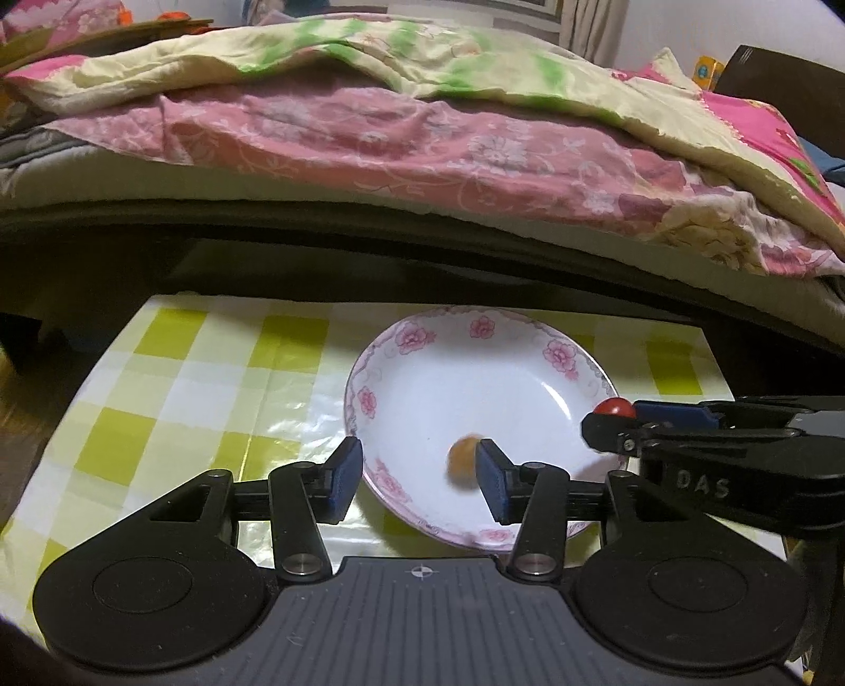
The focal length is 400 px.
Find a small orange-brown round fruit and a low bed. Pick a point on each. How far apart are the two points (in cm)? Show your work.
Small orange-brown round fruit: at (462, 465), depth ≈ 22.4 cm
Low bed: at (423, 148), depth ≈ 24.9 cm
Offset across the image ≈ 21.0 cm
Depth offset = 24.9 − 22.4 = 2.5 cm
Distance = √(offset across the image² + depth offset²) = √(21.0² + 2.5²) = 21.1 cm
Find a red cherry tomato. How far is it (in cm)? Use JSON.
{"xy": [616, 408], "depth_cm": 18.1}
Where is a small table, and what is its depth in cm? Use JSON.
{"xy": [185, 380], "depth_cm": 25.6}
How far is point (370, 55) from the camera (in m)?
0.249
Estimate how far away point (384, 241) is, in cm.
30.3
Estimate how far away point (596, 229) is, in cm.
26.9
